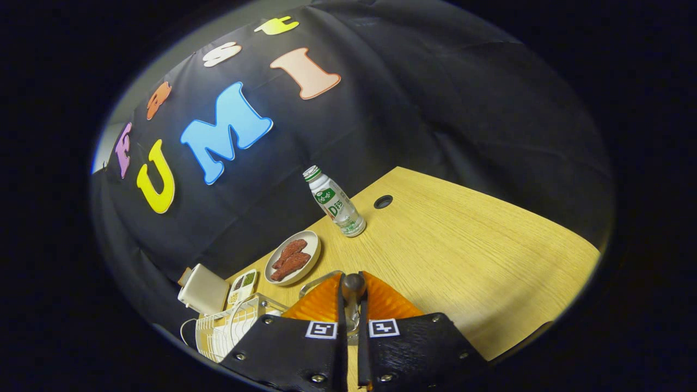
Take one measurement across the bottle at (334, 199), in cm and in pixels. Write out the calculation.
True size ≈ 5.7 cm
Edges: (323, 210), (344, 192)
Apparent size = √((344 - 323)² + (210 - 192)²) = 28 px
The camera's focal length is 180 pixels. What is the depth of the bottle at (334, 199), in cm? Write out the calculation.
Distance = focal length · true size / apparent size = 180 · 5.7 / 28 = 36.6 cm
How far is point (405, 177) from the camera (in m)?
0.502
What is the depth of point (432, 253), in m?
0.235
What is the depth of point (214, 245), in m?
0.556
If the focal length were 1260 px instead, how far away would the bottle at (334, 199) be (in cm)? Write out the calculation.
Distance = focal length · true size / apparent size = 1260 · 5.7 / 28 = 256.5 cm
